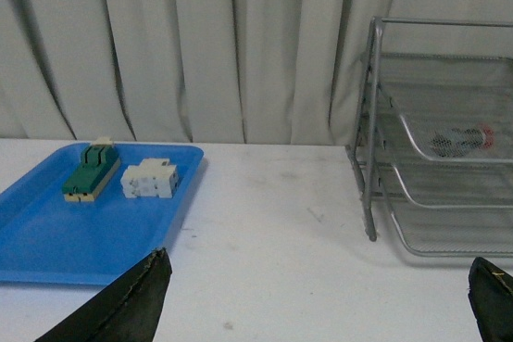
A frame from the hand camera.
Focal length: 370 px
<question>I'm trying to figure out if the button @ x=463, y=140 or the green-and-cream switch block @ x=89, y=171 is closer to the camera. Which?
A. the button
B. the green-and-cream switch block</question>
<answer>A</answer>
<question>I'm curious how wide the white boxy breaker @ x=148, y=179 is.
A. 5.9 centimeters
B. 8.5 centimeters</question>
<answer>B</answer>
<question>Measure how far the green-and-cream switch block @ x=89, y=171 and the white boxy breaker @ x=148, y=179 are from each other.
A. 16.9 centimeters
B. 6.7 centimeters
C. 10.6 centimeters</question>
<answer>C</answer>
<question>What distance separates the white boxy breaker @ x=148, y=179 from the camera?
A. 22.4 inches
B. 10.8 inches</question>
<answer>A</answer>
